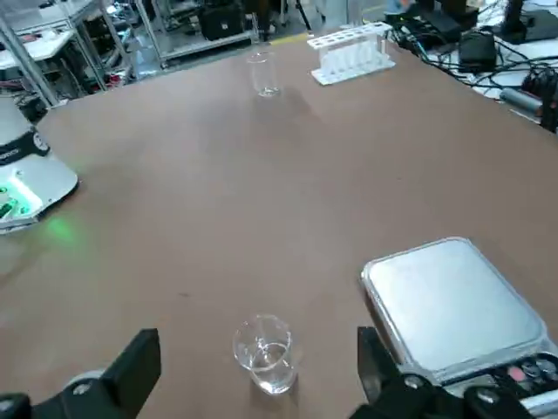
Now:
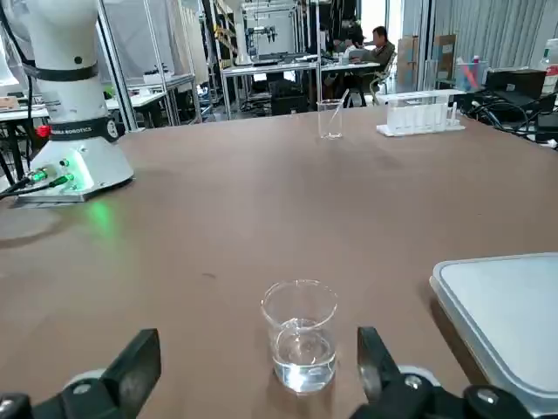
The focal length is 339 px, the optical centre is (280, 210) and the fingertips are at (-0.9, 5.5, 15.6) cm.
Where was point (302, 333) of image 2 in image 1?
[270, 346]
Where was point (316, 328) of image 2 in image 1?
[279, 343]
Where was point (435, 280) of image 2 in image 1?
[365, 279]
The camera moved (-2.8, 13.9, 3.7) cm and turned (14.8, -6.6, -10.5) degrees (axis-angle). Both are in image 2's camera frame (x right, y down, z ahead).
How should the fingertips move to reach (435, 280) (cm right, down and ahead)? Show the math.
Match in image 1: (365, 279)
Lens distortion: small
Without the rotation = (365, 279) rotated by (-14.8, 6.6, 10.5) degrees = (394, 403)
Shift in y = 403 - 280 = 123 px
Pixels from centre = 403 - 210 = 193 px
Depth = (focal length * move down - pixels from centre * move ahead) / shift = (339 * 13.9 - 193 * 3.7) / 123 = (4712.1 - 714.1) / 123 = 3998 / 123 = 32.5 cm
Right of the camera = (x - centre x) * depth / focal length = (435 - 280) * 32.5 / 339 = 14.9 cm
Down from the camera = (y - centre y) * depth / focal length = (280 - 210) * 32.5 / 339 = 6.7 cm
Offset = (right, down, depth) - fingertips = (14.9, 6.7, 32.5) - (-0.9, 5.5, 15.6) = (15.8, 1.2, 16.9) cm
If I closed now, would that point be between the fingertips? no
